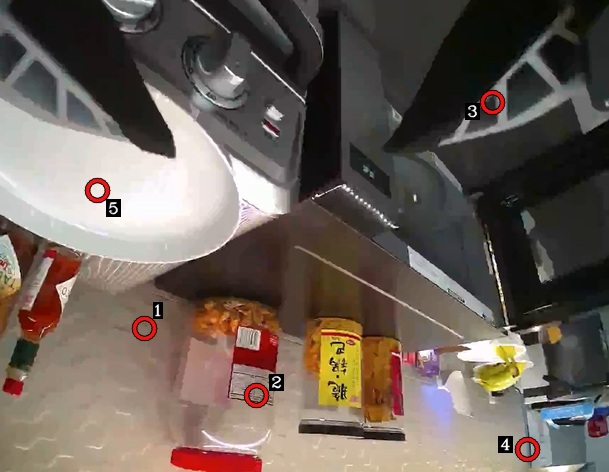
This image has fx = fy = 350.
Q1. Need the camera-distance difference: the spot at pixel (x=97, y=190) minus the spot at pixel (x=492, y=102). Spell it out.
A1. fourteen centimetres

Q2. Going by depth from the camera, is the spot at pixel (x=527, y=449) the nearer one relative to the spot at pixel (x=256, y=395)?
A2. no

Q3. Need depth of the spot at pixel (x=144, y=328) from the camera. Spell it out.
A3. fifty centimetres

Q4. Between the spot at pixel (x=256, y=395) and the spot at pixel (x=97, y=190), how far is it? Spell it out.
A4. thirty-three centimetres

